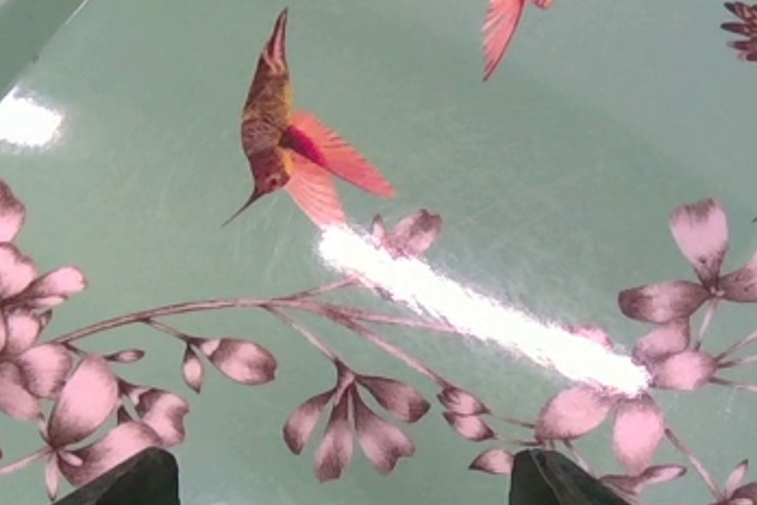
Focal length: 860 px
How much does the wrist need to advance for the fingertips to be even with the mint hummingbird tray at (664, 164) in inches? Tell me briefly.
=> Still 5.2in.
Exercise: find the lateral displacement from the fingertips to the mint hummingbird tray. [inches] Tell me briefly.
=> 3.8in right.
